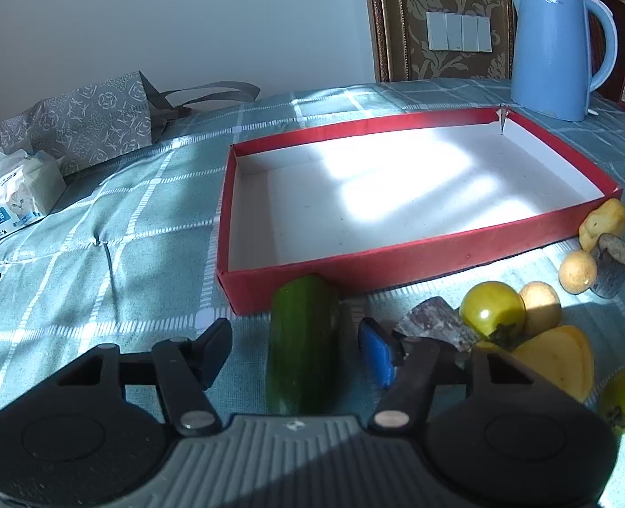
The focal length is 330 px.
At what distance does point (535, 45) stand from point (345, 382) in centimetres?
56.0

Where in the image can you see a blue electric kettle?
(554, 47)

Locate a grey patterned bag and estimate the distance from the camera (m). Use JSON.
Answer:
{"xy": [84, 122], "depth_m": 0.384}

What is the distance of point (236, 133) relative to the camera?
0.416 metres

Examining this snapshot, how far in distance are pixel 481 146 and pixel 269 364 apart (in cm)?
30.7

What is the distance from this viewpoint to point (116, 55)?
21.73 inches

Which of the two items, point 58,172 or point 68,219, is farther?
point 58,172

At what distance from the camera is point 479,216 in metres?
0.226

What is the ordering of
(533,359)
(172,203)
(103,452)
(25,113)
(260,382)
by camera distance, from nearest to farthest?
(103,452) < (533,359) < (260,382) < (172,203) < (25,113)

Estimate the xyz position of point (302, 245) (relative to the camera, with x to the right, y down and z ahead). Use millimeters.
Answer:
(-6, -6, 223)

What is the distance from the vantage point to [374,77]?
2.112 feet

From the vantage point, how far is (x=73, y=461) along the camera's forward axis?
0.131ft

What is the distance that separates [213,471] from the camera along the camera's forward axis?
47 mm

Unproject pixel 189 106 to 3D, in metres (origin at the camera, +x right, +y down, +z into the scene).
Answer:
(-0.217, -0.262, 0.519)

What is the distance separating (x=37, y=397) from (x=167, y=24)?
0.758 m

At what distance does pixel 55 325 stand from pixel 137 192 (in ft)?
0.602

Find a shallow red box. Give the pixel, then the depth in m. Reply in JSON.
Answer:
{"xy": [417, 260], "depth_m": 0.173}

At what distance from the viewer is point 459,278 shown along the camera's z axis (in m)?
0.187

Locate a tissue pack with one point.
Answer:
[8, 193]

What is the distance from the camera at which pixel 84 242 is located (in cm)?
26.7

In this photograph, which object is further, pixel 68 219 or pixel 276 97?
pixel 276 97
